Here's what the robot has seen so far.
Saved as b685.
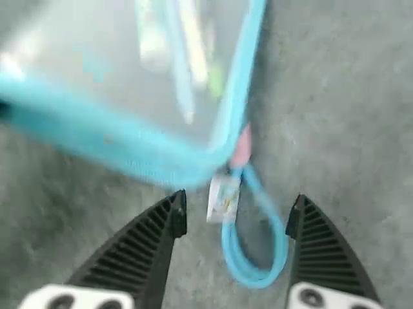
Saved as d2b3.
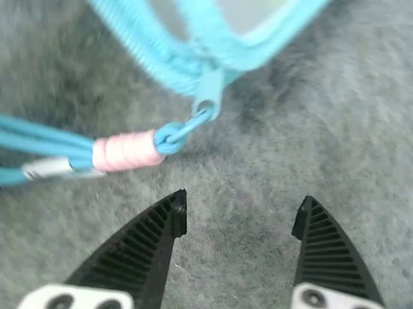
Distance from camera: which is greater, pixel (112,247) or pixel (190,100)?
Pixel (190,100) is more distant.
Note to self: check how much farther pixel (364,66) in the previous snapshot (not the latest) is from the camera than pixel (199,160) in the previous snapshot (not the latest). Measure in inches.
3.6 inches behind.
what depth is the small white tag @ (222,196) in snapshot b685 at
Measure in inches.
Approximately 8.5 inches.
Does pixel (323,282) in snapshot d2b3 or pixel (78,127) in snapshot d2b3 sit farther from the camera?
That would be pixel (78,127) in snapshot d2b3.
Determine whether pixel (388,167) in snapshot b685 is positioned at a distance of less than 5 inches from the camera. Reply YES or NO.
NO
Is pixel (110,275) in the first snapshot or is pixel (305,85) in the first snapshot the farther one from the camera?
I think pixel (305,85) in the first snapshot.
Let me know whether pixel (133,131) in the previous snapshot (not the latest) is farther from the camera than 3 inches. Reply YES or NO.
YES
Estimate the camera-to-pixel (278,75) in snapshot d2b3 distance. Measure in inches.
Roughly 7.3 inches from the viewpoint.
